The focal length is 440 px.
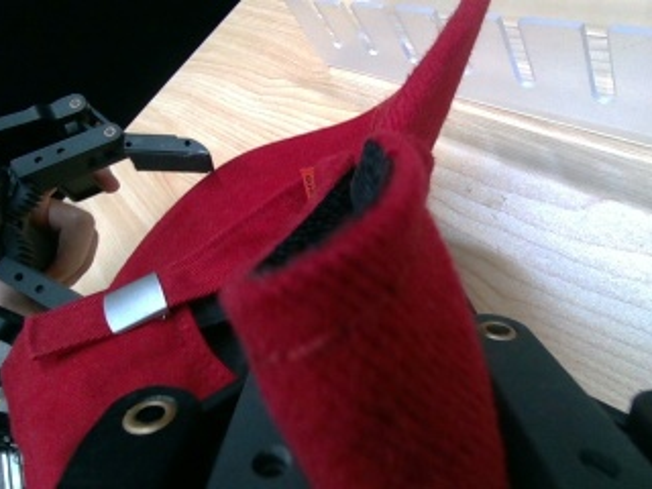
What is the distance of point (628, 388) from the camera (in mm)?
165

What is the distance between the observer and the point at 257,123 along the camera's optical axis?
0.381m

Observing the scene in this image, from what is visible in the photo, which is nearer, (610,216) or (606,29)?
(606,29)

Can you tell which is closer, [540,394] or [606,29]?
[540,394]

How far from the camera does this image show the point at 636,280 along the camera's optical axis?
18.1cm

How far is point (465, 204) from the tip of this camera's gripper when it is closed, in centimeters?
14.6

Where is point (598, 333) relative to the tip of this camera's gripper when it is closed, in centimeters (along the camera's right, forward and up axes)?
(10.1, 6.7, -3.0)

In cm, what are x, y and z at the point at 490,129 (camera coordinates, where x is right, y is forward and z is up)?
(9.6, 25.5, 6.7)

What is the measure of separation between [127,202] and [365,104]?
0.250m

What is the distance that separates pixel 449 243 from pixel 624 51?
0.366 feet

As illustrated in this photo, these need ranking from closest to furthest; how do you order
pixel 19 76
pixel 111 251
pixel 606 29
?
pixel 606 29 < pixel 111 251 < pixel 19 76

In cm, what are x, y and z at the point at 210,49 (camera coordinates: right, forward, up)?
(-12.8, 49.6, 21.7)

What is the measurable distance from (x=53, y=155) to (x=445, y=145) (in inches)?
8.18

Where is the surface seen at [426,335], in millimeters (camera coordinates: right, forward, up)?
(14, 61, -12)

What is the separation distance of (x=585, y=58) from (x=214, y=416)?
0.200 m

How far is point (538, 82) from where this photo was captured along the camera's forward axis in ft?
0.710

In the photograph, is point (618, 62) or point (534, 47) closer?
point (618, 62)

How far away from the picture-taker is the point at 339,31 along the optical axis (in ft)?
1.008

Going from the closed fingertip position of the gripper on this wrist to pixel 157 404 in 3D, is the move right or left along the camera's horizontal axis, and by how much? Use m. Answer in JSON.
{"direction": "left", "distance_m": 0.038}

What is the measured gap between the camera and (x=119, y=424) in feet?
0.213

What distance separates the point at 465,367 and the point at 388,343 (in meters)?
0.015

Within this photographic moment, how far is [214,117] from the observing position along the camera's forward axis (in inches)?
16.69

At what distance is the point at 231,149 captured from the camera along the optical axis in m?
0.382

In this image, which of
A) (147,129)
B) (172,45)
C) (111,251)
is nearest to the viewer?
(111,251)

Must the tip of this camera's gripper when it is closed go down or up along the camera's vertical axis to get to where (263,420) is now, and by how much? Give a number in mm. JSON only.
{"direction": "down", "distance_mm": 19}

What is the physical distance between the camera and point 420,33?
0.249 m

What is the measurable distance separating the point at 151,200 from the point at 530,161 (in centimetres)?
31.9
